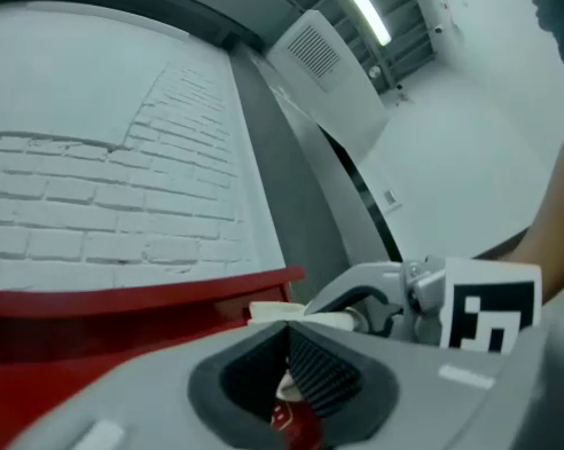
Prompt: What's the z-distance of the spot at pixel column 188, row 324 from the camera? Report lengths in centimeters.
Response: 11.6 cm

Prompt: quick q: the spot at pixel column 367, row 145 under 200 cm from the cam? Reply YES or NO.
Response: NO

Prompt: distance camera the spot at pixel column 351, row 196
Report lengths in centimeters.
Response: 64.5 cm

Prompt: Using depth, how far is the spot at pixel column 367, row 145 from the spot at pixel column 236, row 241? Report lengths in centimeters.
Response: 365.5 cm

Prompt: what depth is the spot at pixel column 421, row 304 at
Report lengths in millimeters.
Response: 91 mm

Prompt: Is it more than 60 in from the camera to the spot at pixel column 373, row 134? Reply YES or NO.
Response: YES

